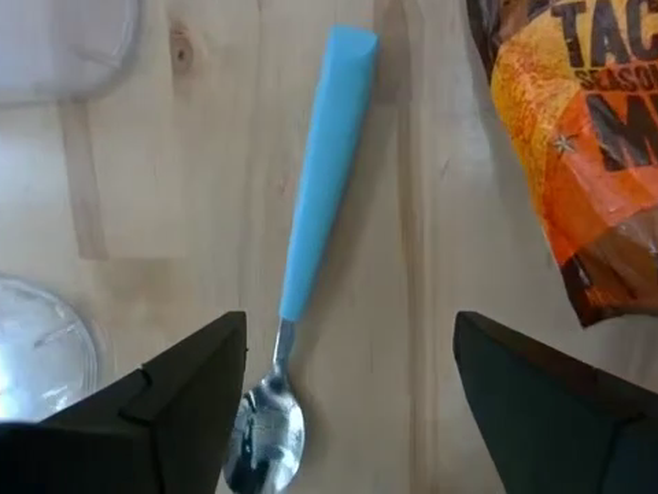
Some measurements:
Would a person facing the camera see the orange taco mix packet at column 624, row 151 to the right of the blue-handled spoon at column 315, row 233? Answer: no
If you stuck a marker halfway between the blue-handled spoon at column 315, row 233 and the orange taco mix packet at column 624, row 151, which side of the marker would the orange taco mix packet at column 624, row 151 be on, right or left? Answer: right
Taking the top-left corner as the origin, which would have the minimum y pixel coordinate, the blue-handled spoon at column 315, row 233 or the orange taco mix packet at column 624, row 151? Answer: the orange taco mix packet
